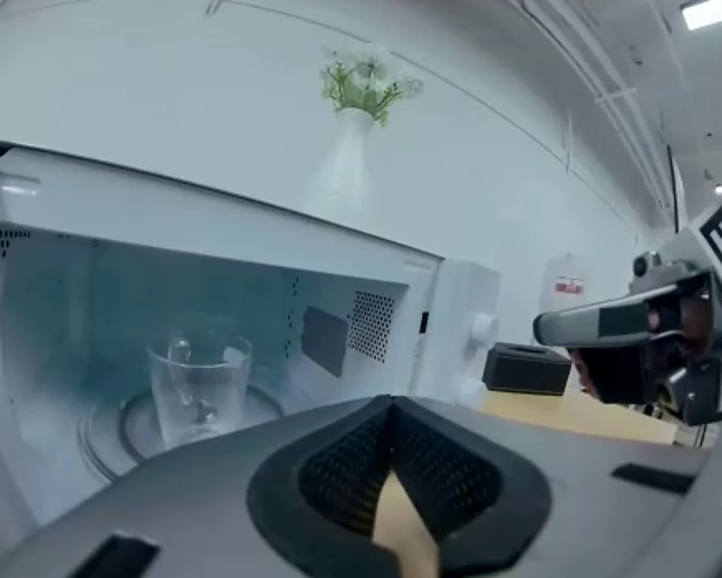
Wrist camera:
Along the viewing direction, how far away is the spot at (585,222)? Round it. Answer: Roughly 174 centimeters.
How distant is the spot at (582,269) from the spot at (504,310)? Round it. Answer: Roughly 71 centimeters.
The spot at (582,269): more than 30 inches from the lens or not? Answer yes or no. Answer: Yes.
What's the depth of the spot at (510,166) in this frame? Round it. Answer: Roughly 134 centimeters.
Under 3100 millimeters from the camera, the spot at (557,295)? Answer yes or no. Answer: Yes.
